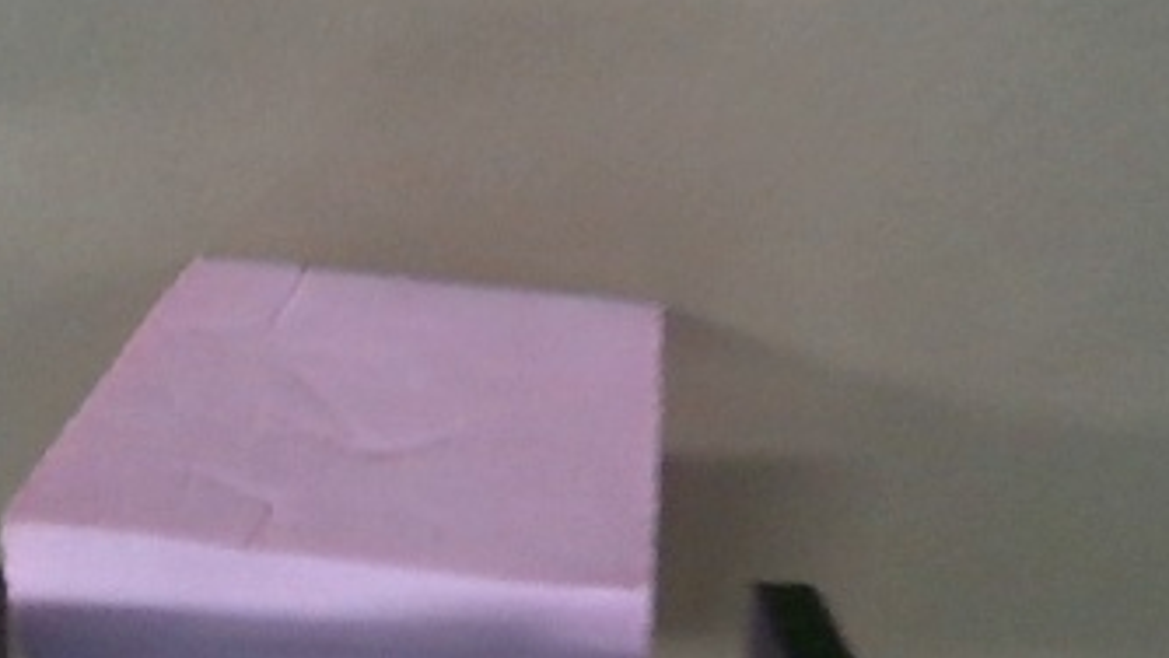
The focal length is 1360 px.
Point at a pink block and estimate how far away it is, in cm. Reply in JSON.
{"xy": [334, 544], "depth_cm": 12.8}
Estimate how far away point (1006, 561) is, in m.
0.18
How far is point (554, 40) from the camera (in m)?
0.17
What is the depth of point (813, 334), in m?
0.17
